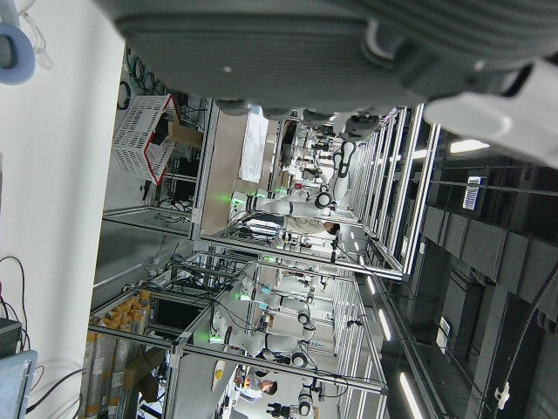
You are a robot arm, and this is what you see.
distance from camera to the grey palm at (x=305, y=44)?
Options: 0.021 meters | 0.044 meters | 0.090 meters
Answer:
0.090 meters
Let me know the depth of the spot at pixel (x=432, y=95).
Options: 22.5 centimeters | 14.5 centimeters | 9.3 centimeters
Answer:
9.3 centimeters
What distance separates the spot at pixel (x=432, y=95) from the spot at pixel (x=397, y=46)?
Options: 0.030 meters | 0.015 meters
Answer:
0.015 meters
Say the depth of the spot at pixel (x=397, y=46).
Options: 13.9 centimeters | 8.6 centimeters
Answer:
8.6 centimeters
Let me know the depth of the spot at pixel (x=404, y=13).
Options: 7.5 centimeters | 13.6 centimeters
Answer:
7.5 centimeters
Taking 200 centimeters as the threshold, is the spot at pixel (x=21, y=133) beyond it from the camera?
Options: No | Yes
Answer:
No
